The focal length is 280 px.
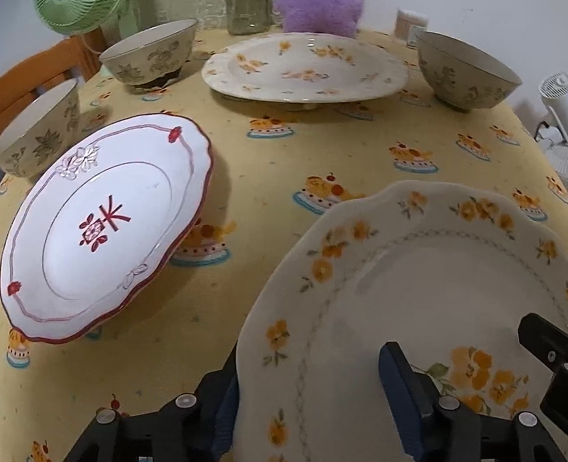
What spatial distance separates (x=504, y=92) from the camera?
0.197 metres

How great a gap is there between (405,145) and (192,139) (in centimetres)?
16.0

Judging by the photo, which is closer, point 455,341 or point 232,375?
point 232,375

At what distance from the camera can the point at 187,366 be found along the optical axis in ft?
0.393

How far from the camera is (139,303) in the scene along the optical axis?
5.51 inches

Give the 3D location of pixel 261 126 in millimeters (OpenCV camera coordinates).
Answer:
(-20, -87, 225)

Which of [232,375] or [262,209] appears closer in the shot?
[232,375]

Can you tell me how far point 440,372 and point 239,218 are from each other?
13.9 centimetres

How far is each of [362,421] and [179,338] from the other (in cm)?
9.5

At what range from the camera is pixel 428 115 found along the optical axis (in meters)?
0.243

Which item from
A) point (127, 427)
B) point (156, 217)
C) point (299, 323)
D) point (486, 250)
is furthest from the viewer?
point (156, 217)

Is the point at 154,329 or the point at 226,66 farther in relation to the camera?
the point at 226,66

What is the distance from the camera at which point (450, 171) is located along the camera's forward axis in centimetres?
19.3

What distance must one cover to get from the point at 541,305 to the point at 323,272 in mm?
136

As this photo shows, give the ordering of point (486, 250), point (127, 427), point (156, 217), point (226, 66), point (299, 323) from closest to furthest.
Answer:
point (127, 427) < point (299, 323) < point (486, 250) < point (156, 217) < point (226, 66)

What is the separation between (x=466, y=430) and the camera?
0.048m

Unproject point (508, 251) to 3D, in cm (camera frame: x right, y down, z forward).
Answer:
(12.9, 0.7, 12.7)

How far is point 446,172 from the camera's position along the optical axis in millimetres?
192

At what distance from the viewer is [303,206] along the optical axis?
17.3 centimetres

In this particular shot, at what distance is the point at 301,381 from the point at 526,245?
0.487 ft

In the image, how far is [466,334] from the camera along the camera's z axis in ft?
0.376

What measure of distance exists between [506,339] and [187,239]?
0.192 metres

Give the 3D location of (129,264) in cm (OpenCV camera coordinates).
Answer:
(-9.0, 1.7, 14.8)
